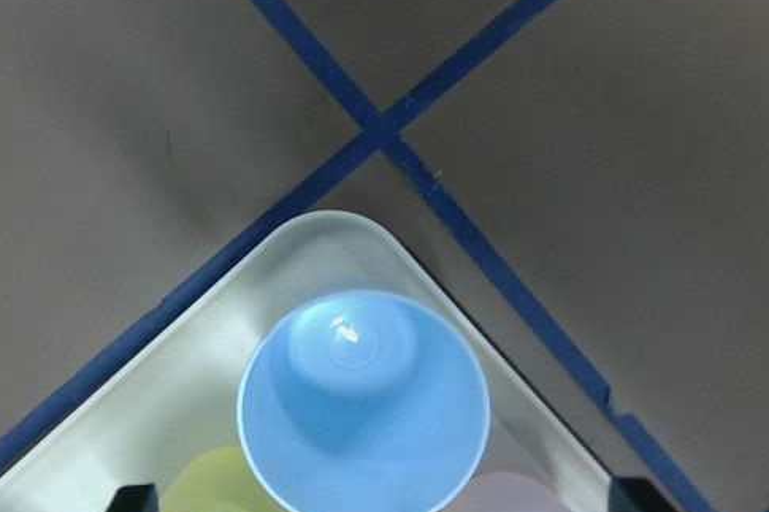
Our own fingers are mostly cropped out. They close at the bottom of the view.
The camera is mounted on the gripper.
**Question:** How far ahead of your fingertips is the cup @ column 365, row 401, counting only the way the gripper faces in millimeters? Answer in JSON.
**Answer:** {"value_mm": 136}

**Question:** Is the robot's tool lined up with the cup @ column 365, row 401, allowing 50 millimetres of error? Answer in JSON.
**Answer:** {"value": true}

